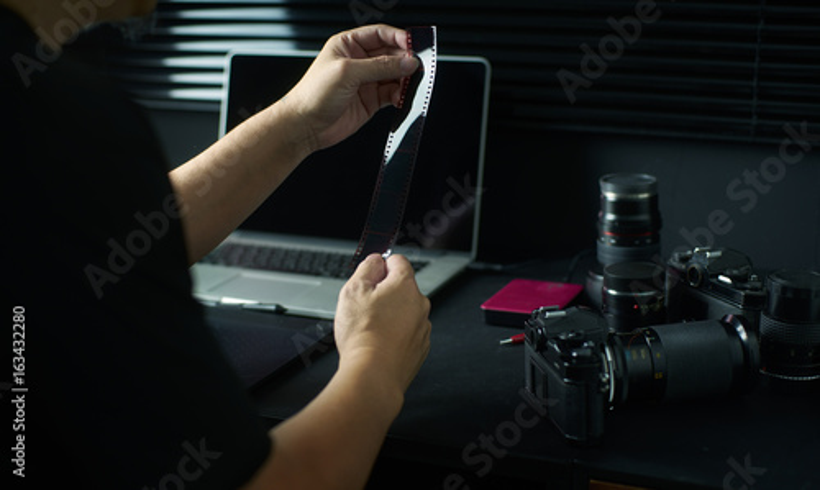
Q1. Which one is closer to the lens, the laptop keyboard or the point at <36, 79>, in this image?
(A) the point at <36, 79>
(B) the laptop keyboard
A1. (A) the point at <36, 79>

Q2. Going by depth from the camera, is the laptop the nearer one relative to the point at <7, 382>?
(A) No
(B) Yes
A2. (A) No

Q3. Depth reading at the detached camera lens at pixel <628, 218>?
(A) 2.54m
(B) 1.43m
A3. (B) 1.43m

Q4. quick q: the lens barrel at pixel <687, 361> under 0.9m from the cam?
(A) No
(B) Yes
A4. (A) No

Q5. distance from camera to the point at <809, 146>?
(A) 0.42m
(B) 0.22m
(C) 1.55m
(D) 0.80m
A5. (C) 1.55m

